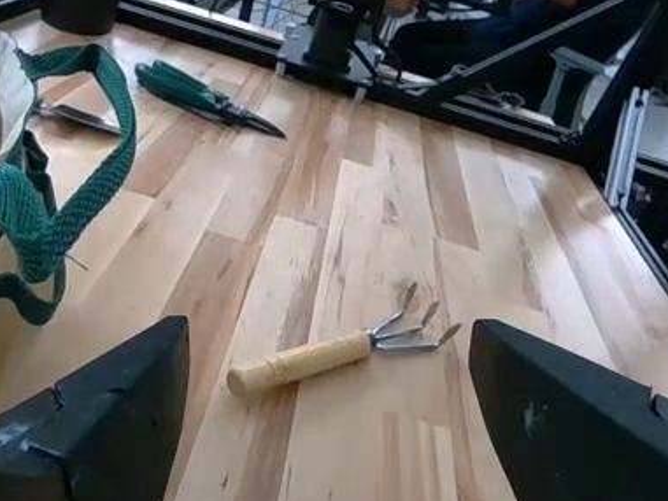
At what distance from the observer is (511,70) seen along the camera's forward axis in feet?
2.411

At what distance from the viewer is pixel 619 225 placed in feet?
2.173

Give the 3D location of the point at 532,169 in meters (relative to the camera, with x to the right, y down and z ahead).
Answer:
(0.240, -0.100, 0.723)

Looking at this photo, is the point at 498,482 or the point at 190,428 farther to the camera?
the point at 498,482

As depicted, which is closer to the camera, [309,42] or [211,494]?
[211,494]

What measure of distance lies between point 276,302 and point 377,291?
8.2 cm

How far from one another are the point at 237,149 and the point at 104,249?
0.665ft

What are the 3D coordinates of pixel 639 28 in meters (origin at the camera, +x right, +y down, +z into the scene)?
(0.370, -0.271, 0.731)

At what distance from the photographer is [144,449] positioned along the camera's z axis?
0.080 metres

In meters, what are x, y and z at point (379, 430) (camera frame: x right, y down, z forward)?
(0.024, 0.097, 0.310)

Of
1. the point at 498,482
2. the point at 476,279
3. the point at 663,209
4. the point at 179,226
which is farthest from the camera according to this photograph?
the point at 663,209

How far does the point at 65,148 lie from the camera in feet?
1.457

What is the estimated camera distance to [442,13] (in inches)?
82.13

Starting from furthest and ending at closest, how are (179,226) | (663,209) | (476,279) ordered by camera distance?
1. (663,209)
2. (476,279)
3. (179,226)

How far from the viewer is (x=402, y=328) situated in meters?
0.388

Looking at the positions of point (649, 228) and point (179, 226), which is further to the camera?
point (649, 228)

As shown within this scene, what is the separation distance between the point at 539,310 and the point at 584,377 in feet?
1.307

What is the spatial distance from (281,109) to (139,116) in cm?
17.3

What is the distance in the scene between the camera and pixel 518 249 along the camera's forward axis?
0.537 m

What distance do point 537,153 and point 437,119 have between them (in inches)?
5.50

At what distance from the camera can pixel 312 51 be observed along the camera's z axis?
2.411ft

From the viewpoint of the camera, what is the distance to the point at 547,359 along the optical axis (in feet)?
0.290

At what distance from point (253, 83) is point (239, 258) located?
359mm
